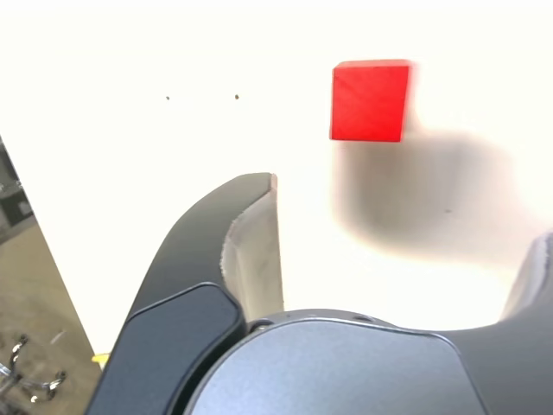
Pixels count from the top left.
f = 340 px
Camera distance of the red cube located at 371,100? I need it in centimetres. 18.5 centimetres
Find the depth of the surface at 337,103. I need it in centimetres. 19.1 centimetres
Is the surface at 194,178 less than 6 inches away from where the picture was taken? No
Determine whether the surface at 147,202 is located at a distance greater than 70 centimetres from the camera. No
